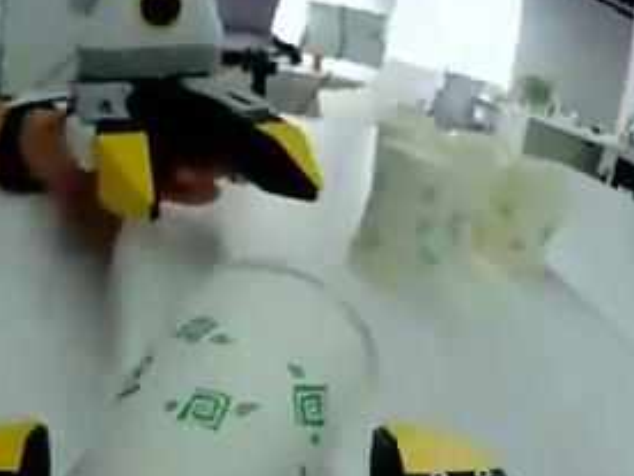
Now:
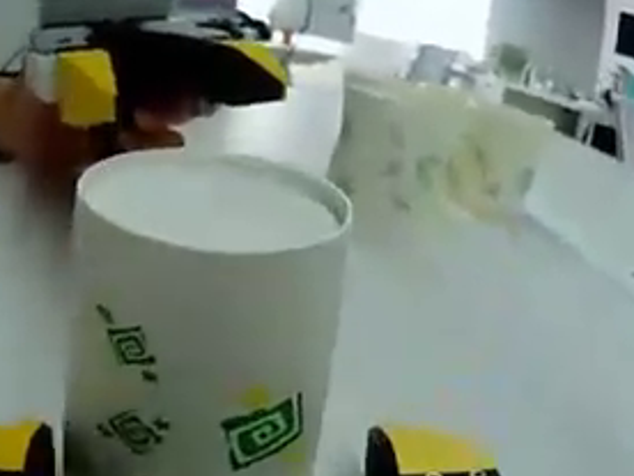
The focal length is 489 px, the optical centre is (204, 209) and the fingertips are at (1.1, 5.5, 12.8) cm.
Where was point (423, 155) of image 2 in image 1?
[453, 212]
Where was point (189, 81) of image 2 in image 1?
[226, 149]
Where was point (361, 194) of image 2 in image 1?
[393, 247]
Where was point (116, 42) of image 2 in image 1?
[155, 108]
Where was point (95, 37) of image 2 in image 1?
[136, 100]
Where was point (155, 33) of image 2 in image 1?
[196, 94]
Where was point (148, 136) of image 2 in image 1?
[186, 191]
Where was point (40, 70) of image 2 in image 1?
[81, 139]
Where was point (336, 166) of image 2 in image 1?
[369, 218]
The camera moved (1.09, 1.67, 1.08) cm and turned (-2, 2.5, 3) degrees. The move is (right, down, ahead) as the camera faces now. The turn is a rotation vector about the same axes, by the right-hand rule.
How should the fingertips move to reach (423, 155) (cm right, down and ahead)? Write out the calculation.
Match in image 1: (453, 212)
Lens distortion: too large to triangulate
Depth by eye ≈ 26.2 cm
Right of the camera ≈ 12.7 cm
Down from the camera ≈ -3.1 cm
From the fingertips = (right, down, depth) - fingertips = (12.7, -3.1, 26.2) - (1.1, 5.5, 12.8) = (11.6, -8.6, 13.4) cm
Between the fingers? no
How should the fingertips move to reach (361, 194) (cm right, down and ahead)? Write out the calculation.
Match in image 1: (393, 247)
Lens distortion: too large to triangulate
Depth by eye ≈ 27.2 cm
Right of the camera ≈ 9.1 cm
Down from the camera ≈ -0.9 cm
From the fingertips = (right, down, depth) - fingertips = (9.1, -0.9, 27.2) - (1.1, 5.5, 12.8) = (8.0, -6.4, 14.4) cm
Between the fingers? no
